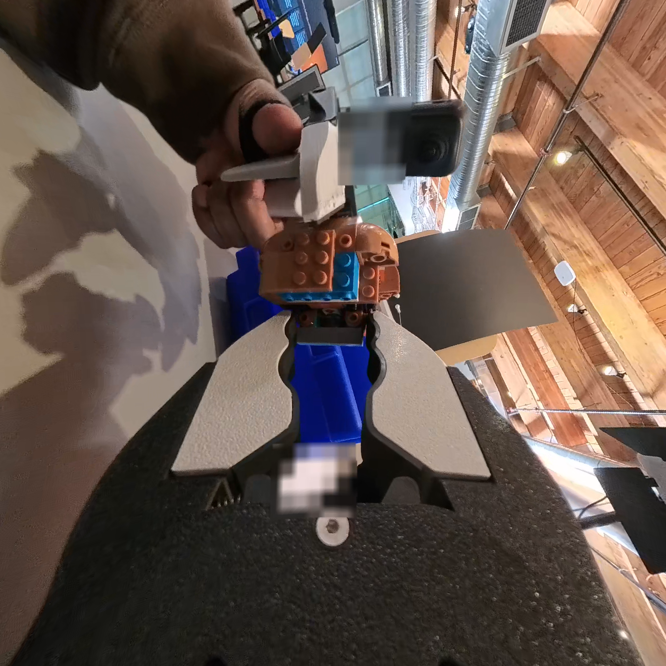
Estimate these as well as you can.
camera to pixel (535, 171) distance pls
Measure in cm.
It's roughly 273.7 cm from the lens.
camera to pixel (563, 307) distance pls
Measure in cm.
It's roughly 399.3 cm from the lens.
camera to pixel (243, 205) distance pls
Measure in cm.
It's roughly 17.7 cm from the lens.
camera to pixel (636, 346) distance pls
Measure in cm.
It's roughly 275.3 cm from the lens.
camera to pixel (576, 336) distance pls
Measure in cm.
It's roughly 395.5 cm from the lens.
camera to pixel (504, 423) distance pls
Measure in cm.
It's roughly 7.5 cm from the lens.
